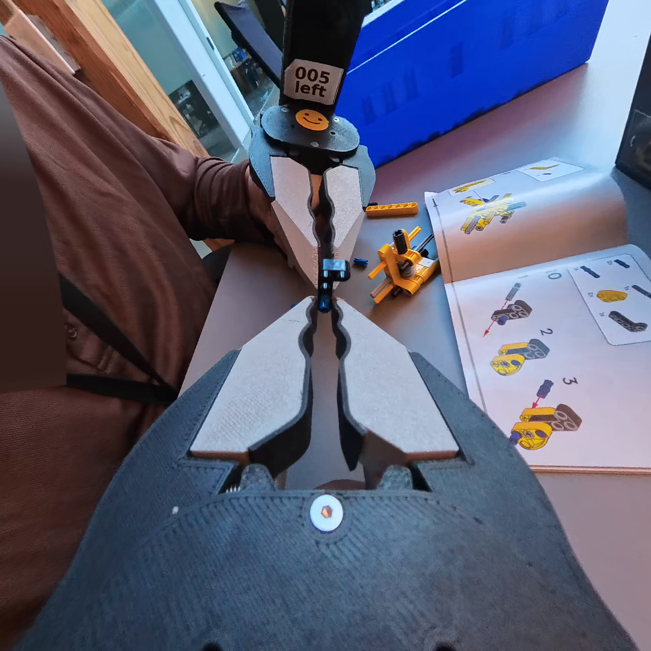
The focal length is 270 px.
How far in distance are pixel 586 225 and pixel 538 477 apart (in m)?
0.149

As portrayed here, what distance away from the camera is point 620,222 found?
0.522ft

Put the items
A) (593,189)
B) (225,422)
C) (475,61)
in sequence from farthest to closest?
(475,61), (593,189), (225,422)

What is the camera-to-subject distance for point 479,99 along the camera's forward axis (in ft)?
0.982

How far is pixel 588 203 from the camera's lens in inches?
6.44

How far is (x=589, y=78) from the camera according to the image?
0.887ft

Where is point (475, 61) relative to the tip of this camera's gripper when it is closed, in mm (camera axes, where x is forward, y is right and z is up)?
(118, 150, 248)

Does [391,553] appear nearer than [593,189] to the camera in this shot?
Yes

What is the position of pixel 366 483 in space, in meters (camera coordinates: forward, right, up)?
(0.144, 0.022, -0.083)

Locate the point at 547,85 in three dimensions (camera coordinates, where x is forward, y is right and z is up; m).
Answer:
(0.295, 0.240, 0.259)

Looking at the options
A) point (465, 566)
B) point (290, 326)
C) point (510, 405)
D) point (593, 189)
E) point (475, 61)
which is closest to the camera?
point (465, 566)

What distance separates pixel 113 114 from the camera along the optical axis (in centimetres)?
30.3

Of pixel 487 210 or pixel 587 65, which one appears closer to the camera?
pixel 487 210

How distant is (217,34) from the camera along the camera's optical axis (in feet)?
13.851

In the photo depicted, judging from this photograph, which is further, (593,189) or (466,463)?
(593,189)

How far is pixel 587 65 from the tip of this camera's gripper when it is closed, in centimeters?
39.8

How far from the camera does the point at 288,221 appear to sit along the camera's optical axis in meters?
0.167

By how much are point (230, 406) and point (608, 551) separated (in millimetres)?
146

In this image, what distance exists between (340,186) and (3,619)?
33.1 centimetres

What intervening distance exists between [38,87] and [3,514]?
13.59 inches

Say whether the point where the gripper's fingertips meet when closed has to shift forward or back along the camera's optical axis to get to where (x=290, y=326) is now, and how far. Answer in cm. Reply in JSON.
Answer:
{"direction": "back", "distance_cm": 4.4}

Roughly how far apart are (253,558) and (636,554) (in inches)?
5.56

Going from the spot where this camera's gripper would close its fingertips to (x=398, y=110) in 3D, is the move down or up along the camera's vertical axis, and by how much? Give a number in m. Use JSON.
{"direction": "up", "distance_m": 0.220}

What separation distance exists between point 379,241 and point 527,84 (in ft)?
0.810

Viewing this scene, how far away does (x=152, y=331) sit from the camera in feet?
0.870

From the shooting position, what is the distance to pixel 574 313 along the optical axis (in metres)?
0.150

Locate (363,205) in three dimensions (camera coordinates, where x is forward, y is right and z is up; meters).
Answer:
(0.183, 0.025, 0.080)
